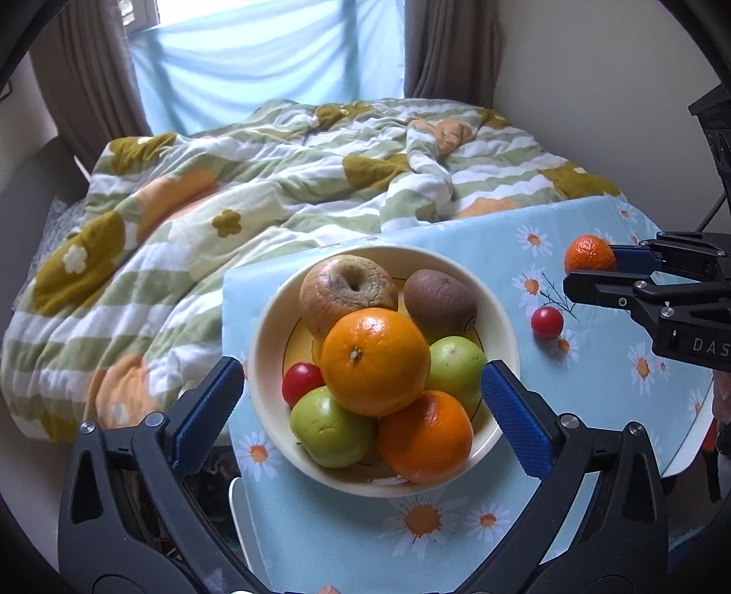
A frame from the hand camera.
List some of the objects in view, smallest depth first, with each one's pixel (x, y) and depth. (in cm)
- orange fruit: [587, 252], 12.3 cm
- orange fruit: [430, 440], 12.4 cm
- orange fruit: [374, 362], 12.5 cm
- green fruit: [334, 436], 13.7 cm
- green fruit: [458, 363], 16.4 cm
- brown apple: [337, 286], 18.3 cm
- red cherry tomato: [301, 378], 18.3 cm
- brown kiwi: [441, 305], 20.5 cm
- red cherry tomato: [547, 322], 21.0 cm
- cream bowl: [280, 339], 21.8 cm

